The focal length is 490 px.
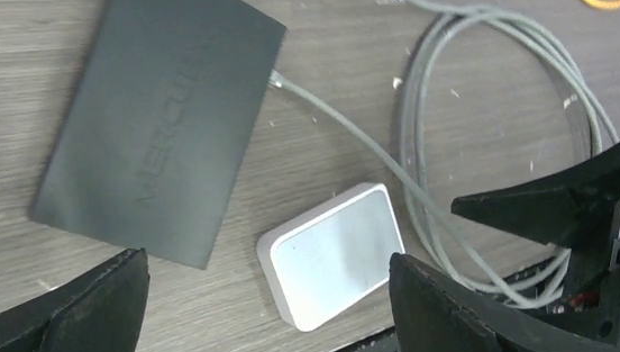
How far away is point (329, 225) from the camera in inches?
12.91

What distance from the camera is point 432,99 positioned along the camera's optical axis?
0.410m

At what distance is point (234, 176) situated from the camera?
288mm

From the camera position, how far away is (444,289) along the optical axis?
105mm

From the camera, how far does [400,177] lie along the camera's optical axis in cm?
34.4

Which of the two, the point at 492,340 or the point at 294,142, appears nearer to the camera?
the point at 492,340

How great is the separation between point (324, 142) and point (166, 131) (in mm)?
124

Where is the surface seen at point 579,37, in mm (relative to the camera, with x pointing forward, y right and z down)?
(517, 272, -140)

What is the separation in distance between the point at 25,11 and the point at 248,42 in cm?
12.1

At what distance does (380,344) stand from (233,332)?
13.1 centimetres

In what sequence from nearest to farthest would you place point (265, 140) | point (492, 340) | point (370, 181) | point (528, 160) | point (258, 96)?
point (492, 340) < point (258, 96) < point (265, 140) < point (370, 181) < point (528, 160)

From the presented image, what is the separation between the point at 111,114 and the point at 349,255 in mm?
181

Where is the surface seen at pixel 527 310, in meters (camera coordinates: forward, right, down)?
(0.471, 0.207, 0.129)

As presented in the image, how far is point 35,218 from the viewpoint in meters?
0.229

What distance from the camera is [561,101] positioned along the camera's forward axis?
1.653 feet

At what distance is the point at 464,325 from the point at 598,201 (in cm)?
23.1

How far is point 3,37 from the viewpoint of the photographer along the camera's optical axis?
0.793 feet

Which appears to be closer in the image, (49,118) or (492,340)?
(492,340)

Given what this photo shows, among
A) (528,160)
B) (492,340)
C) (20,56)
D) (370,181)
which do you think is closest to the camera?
(492,340)

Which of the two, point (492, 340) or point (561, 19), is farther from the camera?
point (561, 19)

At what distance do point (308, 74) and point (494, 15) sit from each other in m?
0.198

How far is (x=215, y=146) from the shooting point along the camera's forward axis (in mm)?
281

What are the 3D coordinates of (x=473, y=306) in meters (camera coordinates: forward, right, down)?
(0.095, 0.032, 0.025)
